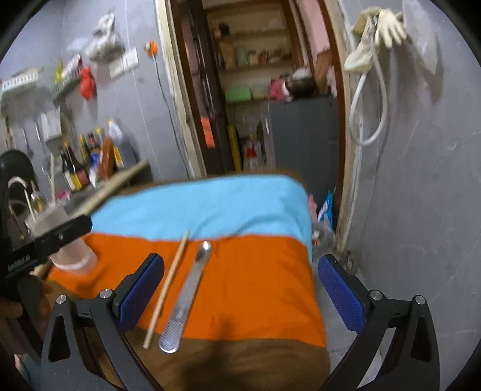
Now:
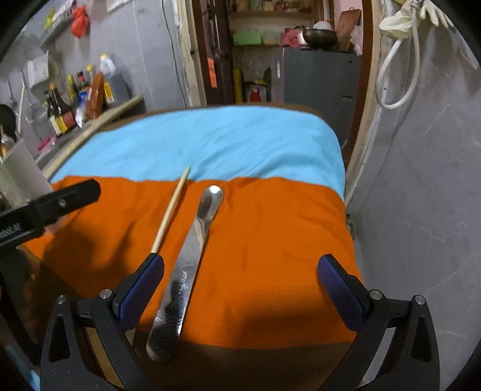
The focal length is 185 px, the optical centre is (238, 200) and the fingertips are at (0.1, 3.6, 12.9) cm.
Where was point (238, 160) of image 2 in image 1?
[223, 223]
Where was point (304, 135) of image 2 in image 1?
[272, 197]
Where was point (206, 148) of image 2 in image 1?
[201, 215]
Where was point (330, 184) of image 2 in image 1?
[291, 234]
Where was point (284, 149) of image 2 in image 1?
[255, 211]
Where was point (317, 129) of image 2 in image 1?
[285, 190]
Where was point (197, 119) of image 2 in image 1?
[194, 190]
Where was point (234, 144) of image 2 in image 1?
[221, 210]
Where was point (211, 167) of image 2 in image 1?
[204, 230]
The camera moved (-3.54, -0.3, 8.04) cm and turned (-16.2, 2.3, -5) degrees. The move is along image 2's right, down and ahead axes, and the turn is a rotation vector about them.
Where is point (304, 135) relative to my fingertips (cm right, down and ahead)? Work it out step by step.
Match in image 1: (272, 197)
Lens distortion: too large to triangulate
Depth ≈ 22.1 cm
Right of the camera ≈ 8.6 cm
Down from the camera ≈ -8.5 cm
From the fingertips = (right, down, depth) − fingertips = (8.6, -8.5, 22.1) − (0.1, 3.6, 12.9) = (8.5, -12.1, 9.2) cm
Is that point where the fingertips would close? no
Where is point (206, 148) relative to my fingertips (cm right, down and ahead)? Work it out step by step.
Match in image 1: (201, 215)
Lens distortion: too large to triangulate
Depth ≈ 22.3 cm
Right of the camera ≈ -4.0 cm
Down from the camera ≈ -6.6 cm
From the fingertips = (right, down, depth) − fingertips = (-4.0, -6.6, 22.3) − (0.1, 3.6, 12.9) = (-4.1, -10.2, 9.4) cm
Is that point where the fingertips would close? no
